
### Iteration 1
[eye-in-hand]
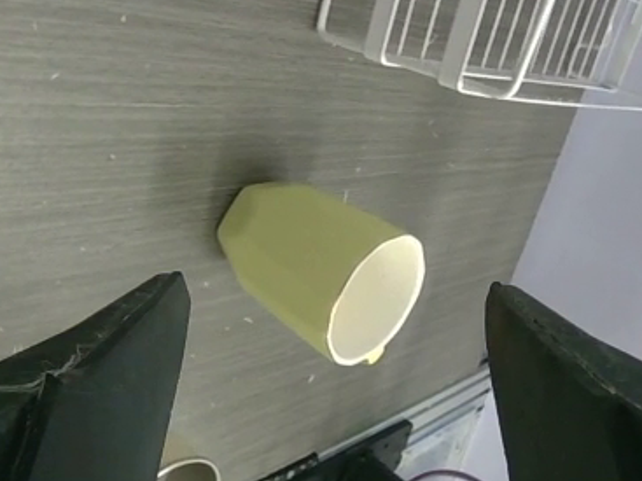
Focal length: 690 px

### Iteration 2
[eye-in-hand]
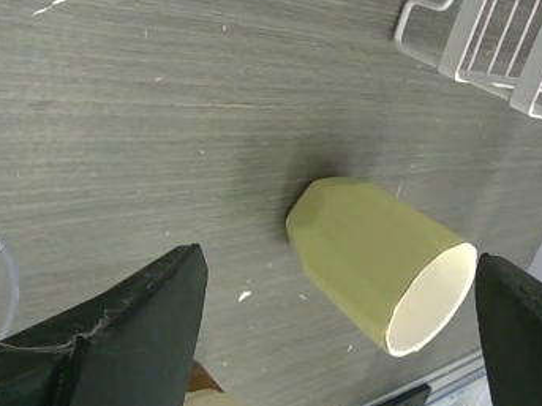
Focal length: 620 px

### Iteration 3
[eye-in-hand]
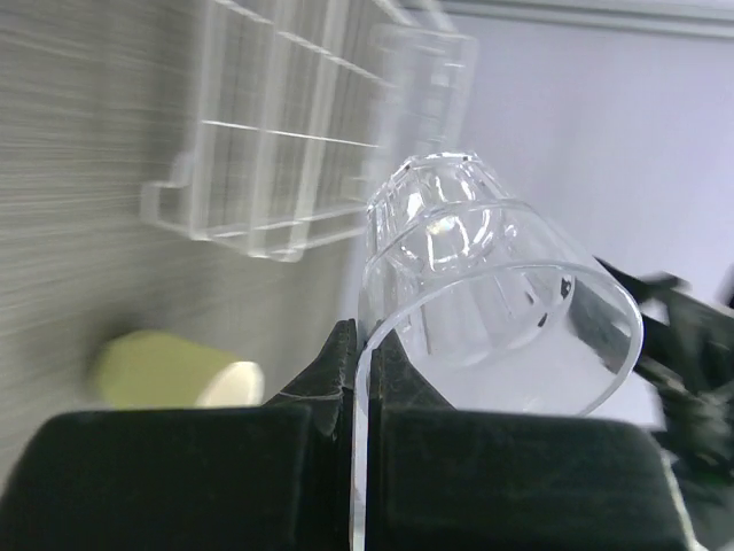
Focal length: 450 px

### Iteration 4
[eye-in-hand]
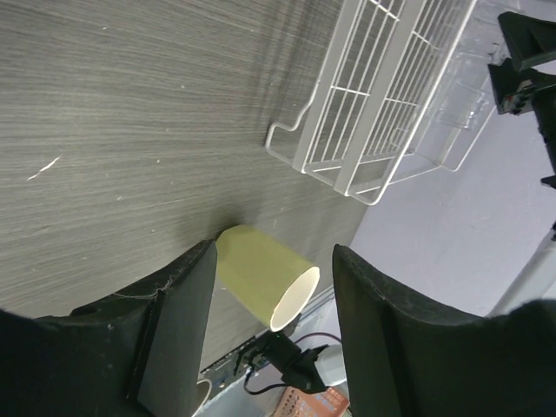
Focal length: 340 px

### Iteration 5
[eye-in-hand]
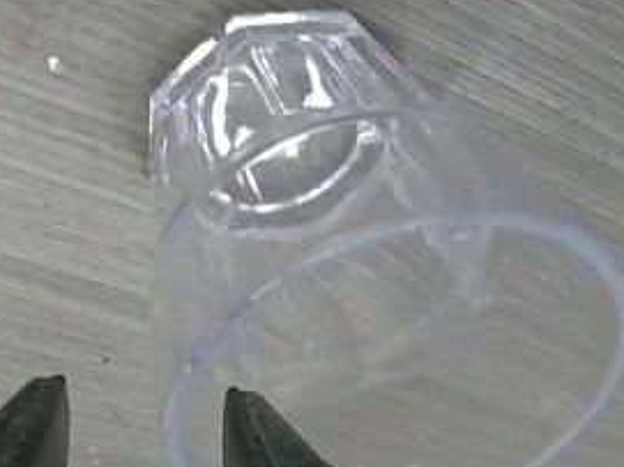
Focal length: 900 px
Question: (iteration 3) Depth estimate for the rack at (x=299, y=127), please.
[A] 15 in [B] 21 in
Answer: B

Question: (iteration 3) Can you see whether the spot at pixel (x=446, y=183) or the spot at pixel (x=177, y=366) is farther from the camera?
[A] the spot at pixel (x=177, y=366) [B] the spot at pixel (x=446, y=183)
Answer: A

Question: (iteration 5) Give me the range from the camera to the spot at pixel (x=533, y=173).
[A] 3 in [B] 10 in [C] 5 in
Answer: B

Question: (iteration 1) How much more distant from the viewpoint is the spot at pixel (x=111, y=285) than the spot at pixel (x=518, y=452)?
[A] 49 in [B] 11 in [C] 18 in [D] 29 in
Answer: B

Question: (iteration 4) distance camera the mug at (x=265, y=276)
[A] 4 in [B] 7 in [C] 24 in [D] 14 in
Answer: D

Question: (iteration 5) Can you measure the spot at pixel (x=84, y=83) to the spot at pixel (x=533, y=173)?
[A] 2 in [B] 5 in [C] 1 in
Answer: B

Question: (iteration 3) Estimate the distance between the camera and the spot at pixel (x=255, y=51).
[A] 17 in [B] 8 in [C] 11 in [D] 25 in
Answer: A

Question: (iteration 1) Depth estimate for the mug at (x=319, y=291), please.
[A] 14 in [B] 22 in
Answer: A

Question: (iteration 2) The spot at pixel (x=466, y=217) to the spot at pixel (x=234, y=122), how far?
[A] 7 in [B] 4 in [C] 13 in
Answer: C

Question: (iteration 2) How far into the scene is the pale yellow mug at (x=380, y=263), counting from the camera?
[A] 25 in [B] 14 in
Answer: B

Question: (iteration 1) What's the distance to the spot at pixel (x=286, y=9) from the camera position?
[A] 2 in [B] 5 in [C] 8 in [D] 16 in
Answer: D

